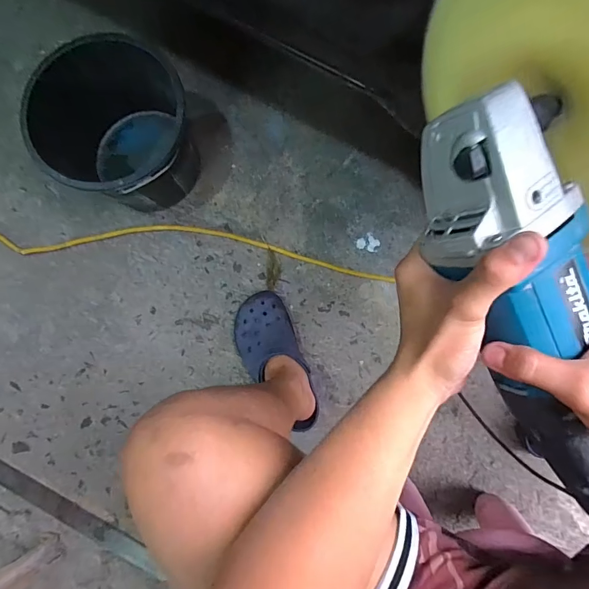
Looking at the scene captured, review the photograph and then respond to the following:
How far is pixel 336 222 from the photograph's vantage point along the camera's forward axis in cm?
86.5

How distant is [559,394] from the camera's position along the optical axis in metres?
0.249

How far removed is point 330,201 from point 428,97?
498 millimetres

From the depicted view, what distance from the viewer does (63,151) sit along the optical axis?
755 mm

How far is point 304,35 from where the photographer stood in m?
0.493

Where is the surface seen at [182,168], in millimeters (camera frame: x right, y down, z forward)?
(-220, -248, 771)

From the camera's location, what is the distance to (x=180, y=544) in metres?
0.298

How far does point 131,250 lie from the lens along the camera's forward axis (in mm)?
878

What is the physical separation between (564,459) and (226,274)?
683 mm

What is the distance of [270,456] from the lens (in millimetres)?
342

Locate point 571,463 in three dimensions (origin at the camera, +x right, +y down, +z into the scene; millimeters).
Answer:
(222, 136, 314)

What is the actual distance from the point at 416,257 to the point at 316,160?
626 millimetres

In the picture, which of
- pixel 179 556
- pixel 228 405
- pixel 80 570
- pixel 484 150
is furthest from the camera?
pixel 80 570

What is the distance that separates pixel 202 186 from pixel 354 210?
348 mm

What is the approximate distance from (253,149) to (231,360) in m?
0.470

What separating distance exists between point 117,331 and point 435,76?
2.508 feet

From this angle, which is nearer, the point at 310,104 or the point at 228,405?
the point at 228,405

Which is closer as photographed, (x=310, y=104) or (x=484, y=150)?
(x=484, y=150)

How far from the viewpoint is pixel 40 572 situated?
2.543 ft

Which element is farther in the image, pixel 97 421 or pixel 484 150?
pixel 97 421

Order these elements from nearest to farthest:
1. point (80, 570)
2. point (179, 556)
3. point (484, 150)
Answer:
point (484, 150) < point (179, 556) < point (80, 570)

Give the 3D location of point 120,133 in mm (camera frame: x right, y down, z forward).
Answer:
(-389, -361, 876)

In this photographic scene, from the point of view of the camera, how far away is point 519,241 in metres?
0.224
